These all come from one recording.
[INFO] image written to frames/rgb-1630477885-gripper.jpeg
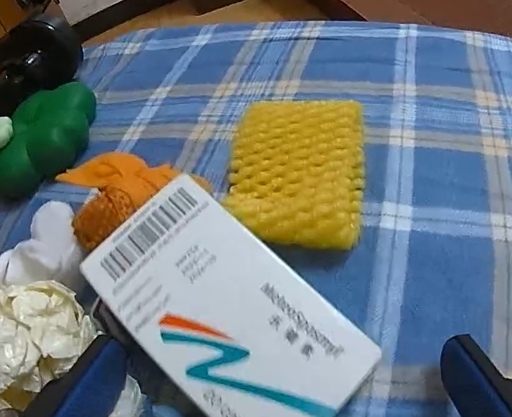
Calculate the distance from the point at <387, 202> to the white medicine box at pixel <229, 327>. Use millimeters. 87 mm
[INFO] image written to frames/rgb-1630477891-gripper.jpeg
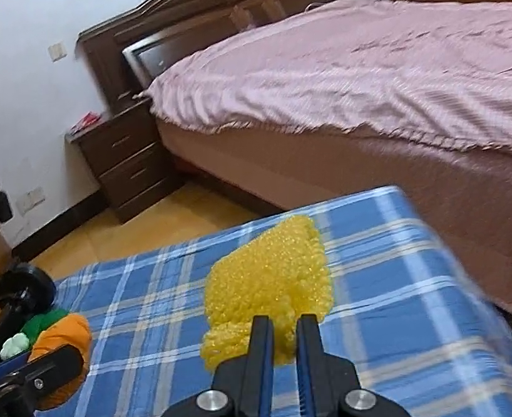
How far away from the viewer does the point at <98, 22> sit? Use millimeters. 1869 mm
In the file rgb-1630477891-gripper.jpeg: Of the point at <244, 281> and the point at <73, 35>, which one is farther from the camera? the point at <73, 35>
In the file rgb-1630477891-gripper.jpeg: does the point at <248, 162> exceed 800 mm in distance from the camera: yes
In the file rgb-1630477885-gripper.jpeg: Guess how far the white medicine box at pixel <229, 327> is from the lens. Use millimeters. 106 mm
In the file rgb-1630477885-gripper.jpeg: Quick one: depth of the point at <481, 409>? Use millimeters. 74 mm
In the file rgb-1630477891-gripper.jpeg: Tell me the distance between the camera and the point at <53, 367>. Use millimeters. 161 mm
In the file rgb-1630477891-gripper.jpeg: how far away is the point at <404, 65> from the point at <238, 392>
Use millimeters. 1111 mm
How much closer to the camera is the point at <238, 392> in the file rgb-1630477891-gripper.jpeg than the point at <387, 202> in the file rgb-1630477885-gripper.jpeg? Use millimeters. 72 mm
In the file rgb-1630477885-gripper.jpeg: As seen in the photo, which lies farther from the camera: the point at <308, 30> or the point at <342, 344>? the point at <308, 30>
